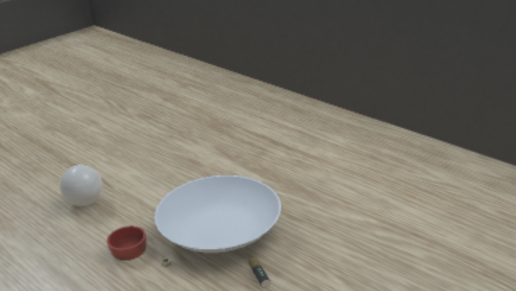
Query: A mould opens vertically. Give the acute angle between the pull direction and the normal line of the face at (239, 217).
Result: Around 1 deg.
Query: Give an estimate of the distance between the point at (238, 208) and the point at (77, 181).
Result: Around 0.258 m.
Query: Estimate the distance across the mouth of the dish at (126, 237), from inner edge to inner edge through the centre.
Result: Around 0.050 m.
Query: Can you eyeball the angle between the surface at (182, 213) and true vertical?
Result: Around 58 deg.
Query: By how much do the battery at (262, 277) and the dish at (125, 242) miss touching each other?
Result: Around 0.157 m.
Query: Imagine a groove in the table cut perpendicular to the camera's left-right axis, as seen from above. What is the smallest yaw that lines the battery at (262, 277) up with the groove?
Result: Around 19 deg.
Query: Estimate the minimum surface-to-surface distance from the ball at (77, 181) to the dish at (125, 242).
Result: Around 0.101 m.
